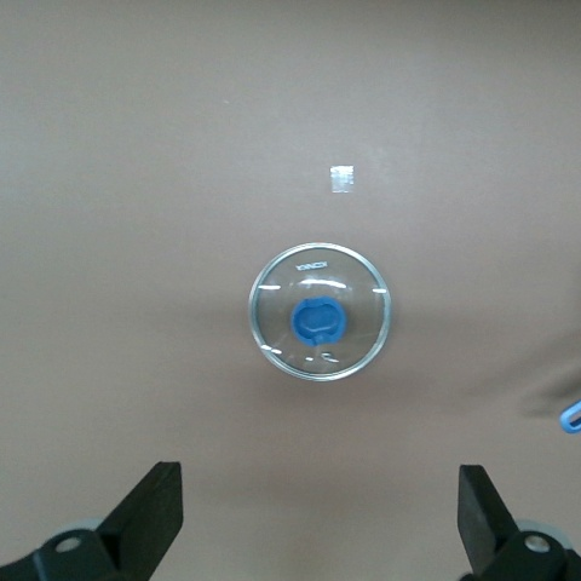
The lid: still ahead of the fingertips after they advance 790 millimeters in the direction they face?
[A] No [B] Yes
[A]
If the end effector should aim straight at the lid, what in-plane move is needed?
[A] left by 26 millimeters, down by 24 millimeters [B] right by 26 millimeters, down by 24 millimeters [C] left by 26 millimeters, up by 24 millimeters [D] right by 26 millimeters, up by 24 millimeters
[C]
